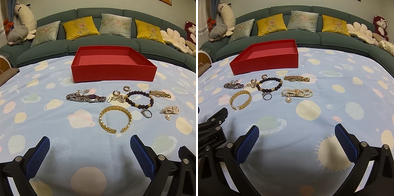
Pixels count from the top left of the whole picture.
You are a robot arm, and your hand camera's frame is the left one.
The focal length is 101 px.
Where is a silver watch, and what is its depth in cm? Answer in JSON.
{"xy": [88, 98], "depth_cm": 21.4}
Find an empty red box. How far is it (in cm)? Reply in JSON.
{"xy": [113, 72], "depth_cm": 24.4}
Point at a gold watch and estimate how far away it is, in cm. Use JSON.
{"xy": [160, 94], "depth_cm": 21.0}
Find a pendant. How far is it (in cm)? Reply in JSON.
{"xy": [170, 110], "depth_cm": 16.8}
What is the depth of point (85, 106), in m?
0.203
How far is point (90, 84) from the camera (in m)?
0.256
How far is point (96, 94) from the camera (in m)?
0.228
